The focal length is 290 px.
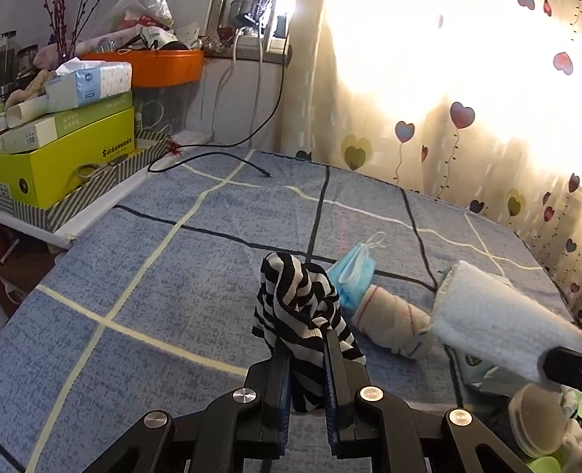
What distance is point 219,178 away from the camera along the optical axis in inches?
17.99

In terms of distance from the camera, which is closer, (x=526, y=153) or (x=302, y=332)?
(x=302, y=332)

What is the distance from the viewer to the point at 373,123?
55.4 cm

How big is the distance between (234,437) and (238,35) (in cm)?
74.4

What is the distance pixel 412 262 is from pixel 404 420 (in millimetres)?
335

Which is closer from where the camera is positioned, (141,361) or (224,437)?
(224,437)

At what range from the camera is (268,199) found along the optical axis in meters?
0.426

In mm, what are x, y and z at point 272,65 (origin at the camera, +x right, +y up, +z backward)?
(-47, 406, -601)

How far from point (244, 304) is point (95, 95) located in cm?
40.3

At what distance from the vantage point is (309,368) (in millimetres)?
100

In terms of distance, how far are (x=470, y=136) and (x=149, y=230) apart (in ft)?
2.260

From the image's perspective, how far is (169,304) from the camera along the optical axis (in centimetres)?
24.4

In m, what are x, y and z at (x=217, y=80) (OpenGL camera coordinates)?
(-0.182, 0.388, -0.628)

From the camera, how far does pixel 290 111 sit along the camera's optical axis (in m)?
0.552

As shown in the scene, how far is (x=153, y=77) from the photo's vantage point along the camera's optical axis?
46.4 cm

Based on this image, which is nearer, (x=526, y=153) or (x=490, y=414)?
(x=490, y=414)

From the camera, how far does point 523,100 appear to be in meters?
0.482

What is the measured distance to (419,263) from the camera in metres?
0.372

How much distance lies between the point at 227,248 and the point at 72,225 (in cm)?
23.0

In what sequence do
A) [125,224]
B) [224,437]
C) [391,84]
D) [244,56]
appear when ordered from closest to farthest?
[224,437], [125,224], [391,84], [244,56]

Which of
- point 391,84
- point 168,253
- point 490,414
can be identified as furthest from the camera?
point 391,84

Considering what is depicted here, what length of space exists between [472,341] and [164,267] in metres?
0.276

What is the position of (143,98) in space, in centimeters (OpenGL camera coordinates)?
(-31.8, 30.6, -51.8)
